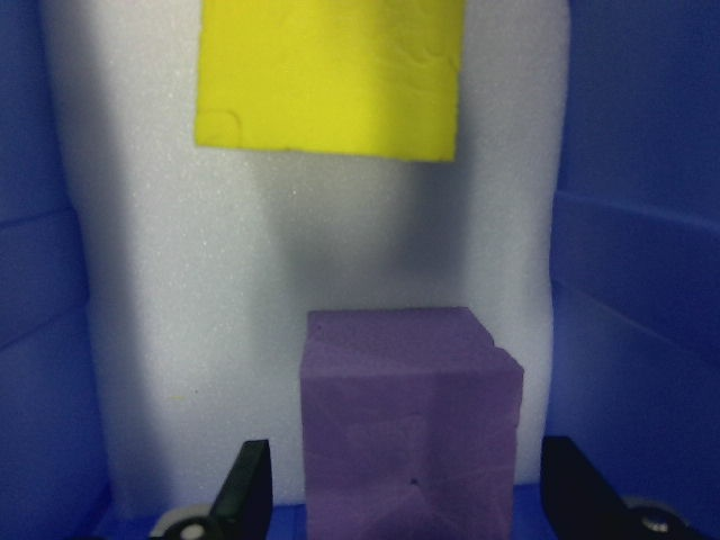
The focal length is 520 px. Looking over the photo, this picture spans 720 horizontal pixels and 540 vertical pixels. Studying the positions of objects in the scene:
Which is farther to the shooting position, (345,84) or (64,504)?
(64,504)

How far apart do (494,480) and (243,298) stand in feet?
0.339

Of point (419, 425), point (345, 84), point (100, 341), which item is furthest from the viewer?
point (100, 341)

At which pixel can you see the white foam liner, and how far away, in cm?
(169, 314), 18.8 cm

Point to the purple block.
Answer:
(407,423)

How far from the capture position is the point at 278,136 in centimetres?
11.8

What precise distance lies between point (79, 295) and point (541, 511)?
190mm

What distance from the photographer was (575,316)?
18.1 cm

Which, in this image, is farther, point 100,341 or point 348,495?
point 100,341

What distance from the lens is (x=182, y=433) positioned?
0.198m

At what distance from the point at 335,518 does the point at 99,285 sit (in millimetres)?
114

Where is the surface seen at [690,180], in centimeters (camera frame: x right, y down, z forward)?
(7.7, -2.1, 12.3)

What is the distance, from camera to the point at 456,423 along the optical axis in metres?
0.138

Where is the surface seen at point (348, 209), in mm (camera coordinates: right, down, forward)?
(-6, -22, 184)

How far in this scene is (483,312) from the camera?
0.195 m

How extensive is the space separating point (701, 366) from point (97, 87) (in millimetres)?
193

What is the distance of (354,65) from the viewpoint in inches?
4.54

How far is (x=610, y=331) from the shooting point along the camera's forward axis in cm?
16.1

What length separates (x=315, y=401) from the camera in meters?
0.135
